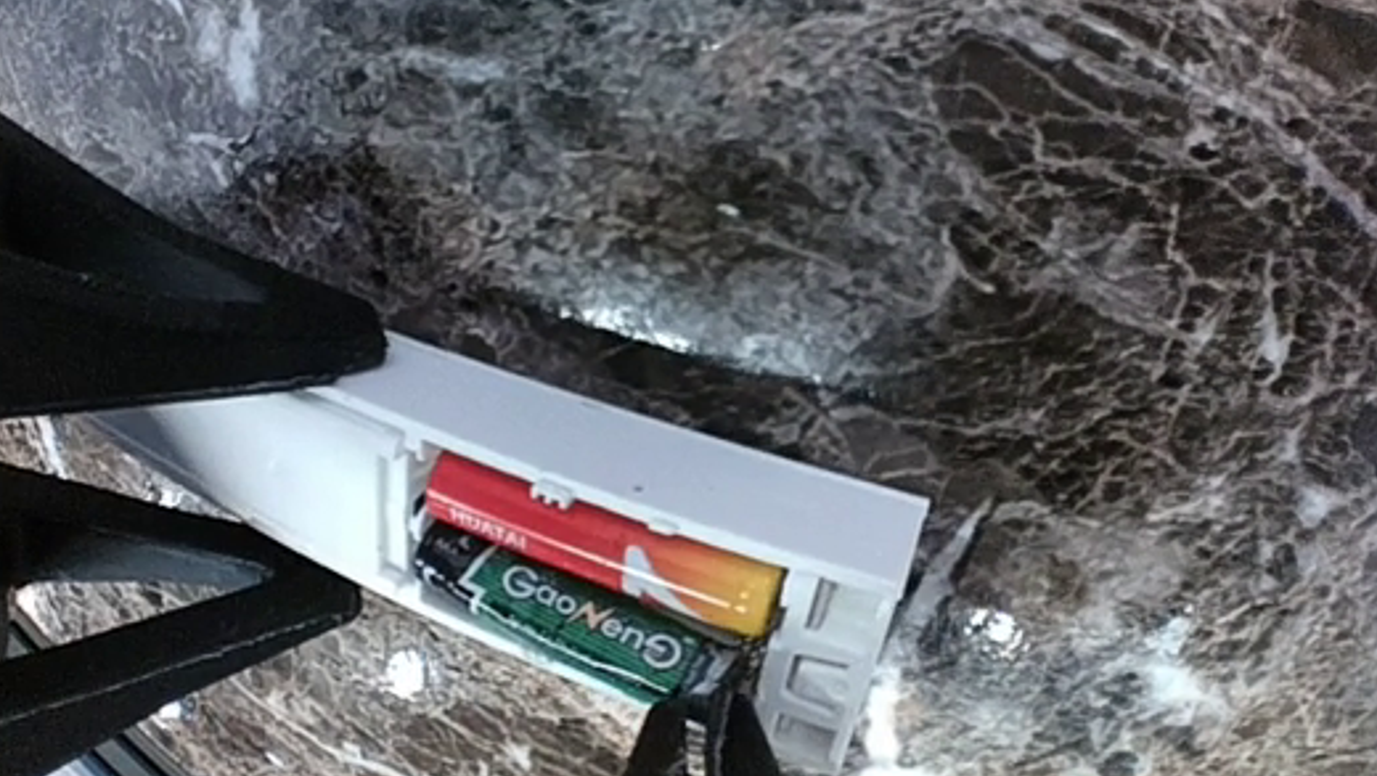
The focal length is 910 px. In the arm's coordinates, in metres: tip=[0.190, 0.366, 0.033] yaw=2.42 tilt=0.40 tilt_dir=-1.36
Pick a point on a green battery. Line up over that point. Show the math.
Green battery: pixel (631, 647)
Spot straight below the gripper: (761, 621)
Gap right in the picture ≈ -0.009 m
Gap up in the picture ≈ 0.010 m (measured parallel to the ground, though from here the point appears below the landing spot)
Picture right, in the arm's axes = (cos(yaw), sin(yaw)) = (cos(2.42), sin(2.42)) = (-0.751, 0.661)
Picture up, in the arm's axes = (-sin(yaw), cos(yaw)) = (-0.661, -0.751)
Move = gap right * picture right + gap up * picture up = -0.009 * (-0.751, 0.661) + 0.010 * (-0.661, -0.751) = (0.000, -0.013) m
Goal = tip + move = (0.190, 0.366) + (0.000, -0.013) = (0.190, 0.353) m
Distance to move = sqrt(0.000^2 + (-0.013)^2) = 0.013 m
Lined up before the move (within 0.02 m)? 0.013 < 0.02, so yes
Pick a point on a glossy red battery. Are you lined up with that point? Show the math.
Glossy red battery: pixel (684, 576)
Spot straight below the gripper: (761, 621)
Gap right in the picture ≈ -0.002 m
Gap up in the picture ≈ 0.019 m
Picture right, in the arm's axes = (cos(yaw), sin(yaw)) = (cos(2.42), sin(2.42)) = (-0.751, 0.661)
Picture up, in the arm's axes = (-sin(yaw), cos(yaw)) = (-0.661, -0.751)
Move = gap right * picture right + gap up * picture up = -0.002 * (-0.751, 0.661) + 0.019 * (-0.661, -0.751) = (-0.011, -0.016) m
Goal = tip + move = (0.190, 0.366) + (-0.011, -0.016) = (0.179, 0.350) m
Distance to move = sqrt((-0.011)^2 + (-0.016)^2) = 0.019 m
Lined up (within 0.02 m)? 0.019 < 0.02, so yes
